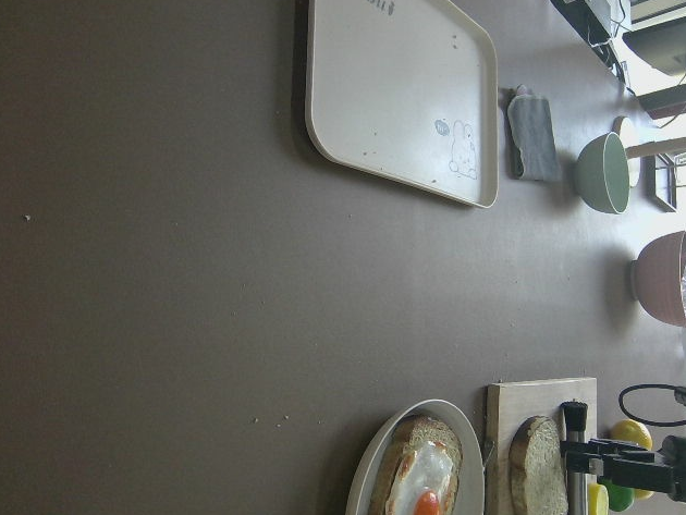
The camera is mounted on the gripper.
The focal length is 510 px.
<question>What's the distance between point column 58, row 283 and point column 36, row 477? Report lengths in cm. Answer in JSON.</question>
<answer>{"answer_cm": 10.1}</answer>
<question>Point column 52, row 356 nearer to the lens than point column 671, row 414? Answer in JSON.</question>
<answer>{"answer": true}</answer>
<question>Which of point column 503, row 385 and point column 58, row 283 is at the front, depth-wise? Answer in JSON.</question>
<answer>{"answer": "point column 58, row 283"}</answer>
